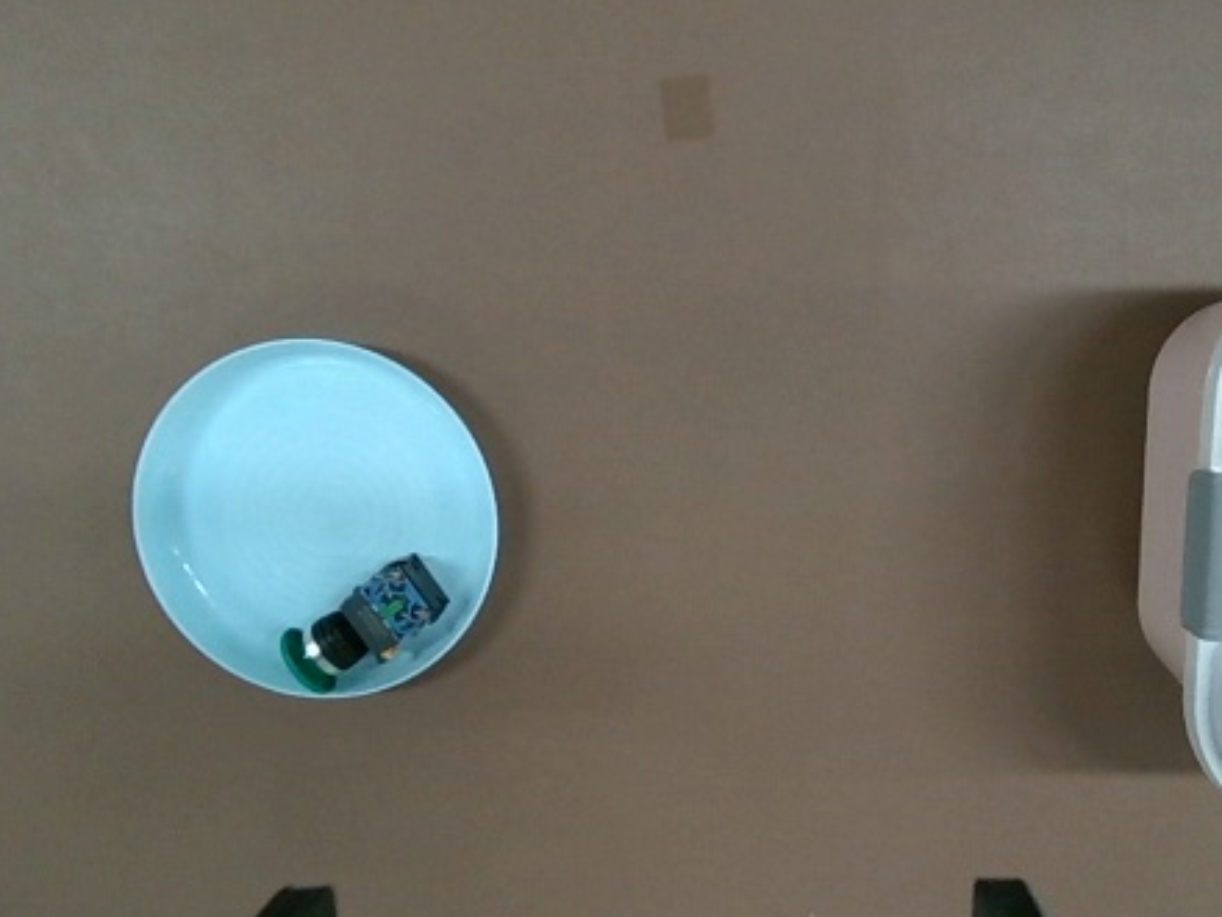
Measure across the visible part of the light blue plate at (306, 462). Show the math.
Real span: about 18.6 cm
Edges: (134, 518), (498, 518)
Apparent span = 498 - 134 = 364 px
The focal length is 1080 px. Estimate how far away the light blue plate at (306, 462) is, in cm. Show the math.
Distance = focal length * real span / apparent span = 1080 * 18.6 / 364 = 55.2 cm
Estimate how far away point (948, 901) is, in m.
0.595
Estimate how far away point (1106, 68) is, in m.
0.520
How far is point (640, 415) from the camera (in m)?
0.551
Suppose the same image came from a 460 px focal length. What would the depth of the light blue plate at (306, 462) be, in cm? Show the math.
Distance = focal length * real span / apparent span = 460 * 18.6 / 364 = 23.5 cm
